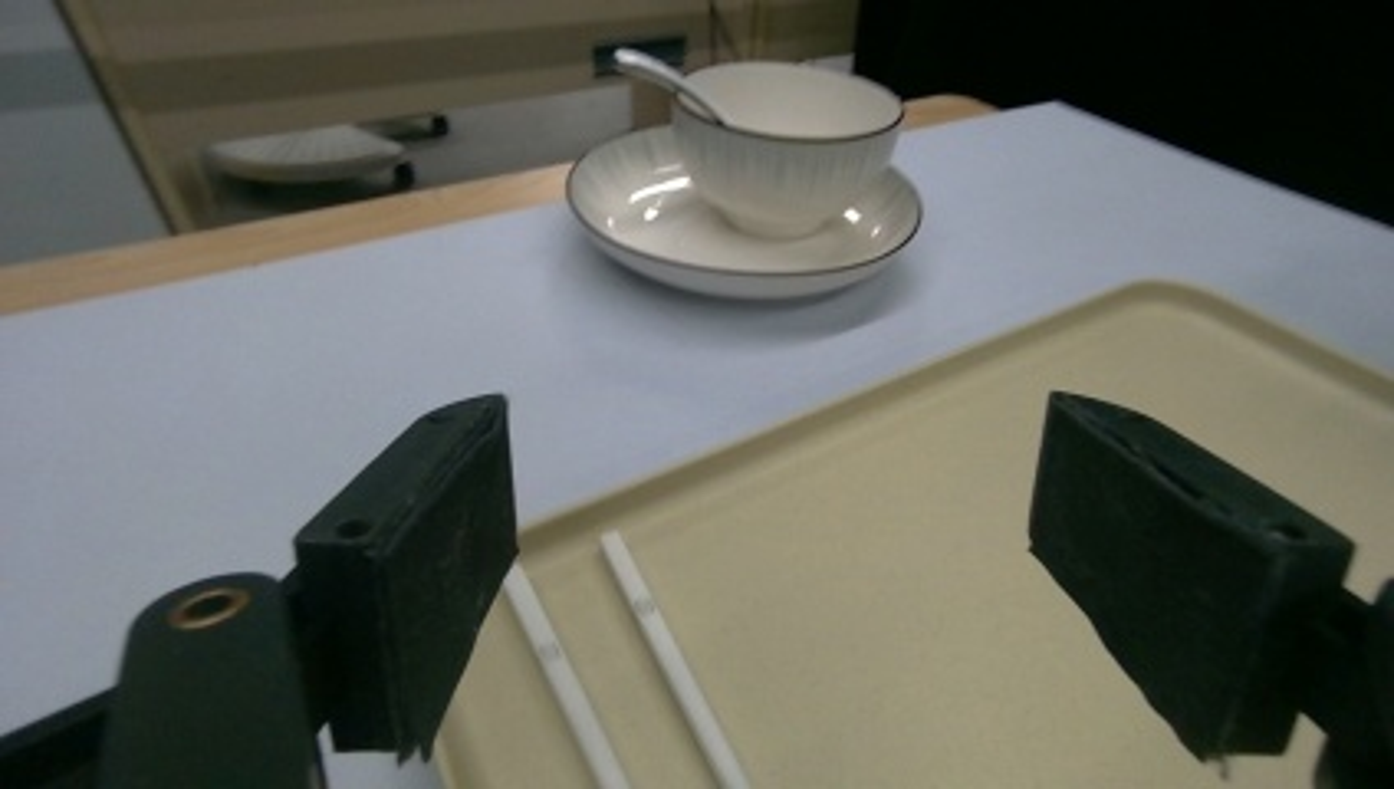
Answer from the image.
Edge to edge, the bowl spans 97 millimeters.
Of the two, the bowl and the white stick seen at column 685, row 688, the one nearest the camera is the white stick.
Along the camera's viewing axis, the tray is 195 millimeters out.
